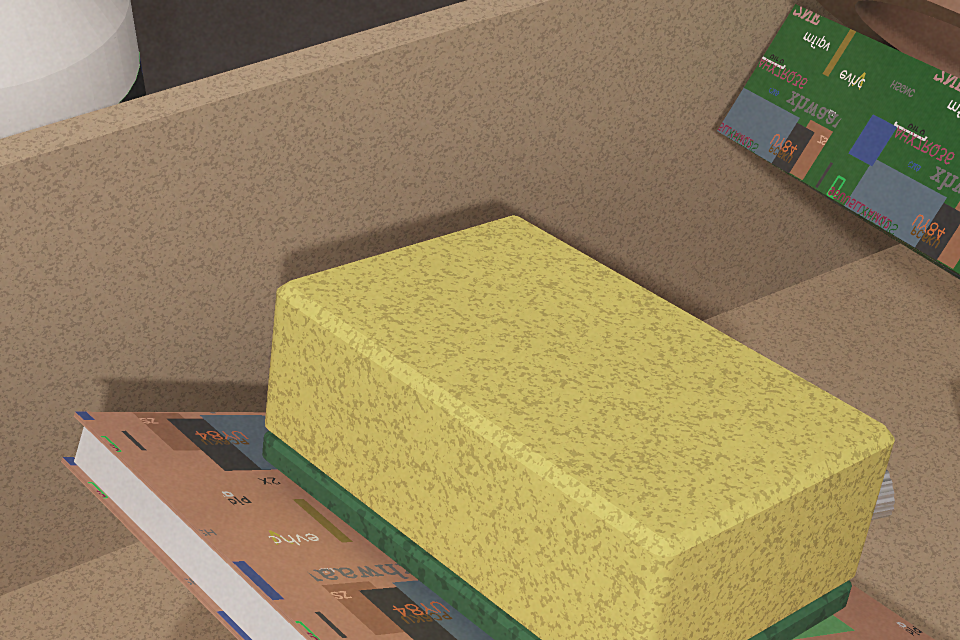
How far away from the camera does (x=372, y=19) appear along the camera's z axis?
1.984 feet

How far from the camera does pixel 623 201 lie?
437 millimetres

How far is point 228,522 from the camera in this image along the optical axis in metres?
0.313

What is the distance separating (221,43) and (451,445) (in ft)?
1.083

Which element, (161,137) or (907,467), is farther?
(907,467)

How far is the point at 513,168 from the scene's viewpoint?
1.349 feet

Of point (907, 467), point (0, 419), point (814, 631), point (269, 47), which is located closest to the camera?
point (814, 631)

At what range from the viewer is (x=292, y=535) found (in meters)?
0.316

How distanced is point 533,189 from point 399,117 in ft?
0.156

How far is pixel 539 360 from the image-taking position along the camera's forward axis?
0.310m

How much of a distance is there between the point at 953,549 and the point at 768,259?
0.327 feet

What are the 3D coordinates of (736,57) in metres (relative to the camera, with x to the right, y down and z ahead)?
(0.062, -0.064, 0.426)

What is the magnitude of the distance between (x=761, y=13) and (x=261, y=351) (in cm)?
14.4

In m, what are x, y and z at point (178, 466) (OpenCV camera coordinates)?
(-0.057, 0.027, 0.329)

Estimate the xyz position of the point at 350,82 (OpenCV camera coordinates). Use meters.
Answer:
(-0.028, -0.051, 0.372)

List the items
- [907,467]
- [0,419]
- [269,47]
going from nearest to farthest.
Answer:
[0,419], [907,467], [269,47]

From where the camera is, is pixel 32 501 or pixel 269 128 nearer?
pixel 269 128

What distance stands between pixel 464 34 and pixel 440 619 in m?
0.137

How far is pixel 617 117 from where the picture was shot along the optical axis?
0.418 metres

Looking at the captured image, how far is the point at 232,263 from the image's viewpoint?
1.267 ft

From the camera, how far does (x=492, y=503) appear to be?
0.292 m

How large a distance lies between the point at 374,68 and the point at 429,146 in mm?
28

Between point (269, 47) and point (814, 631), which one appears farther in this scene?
point (269, 47)
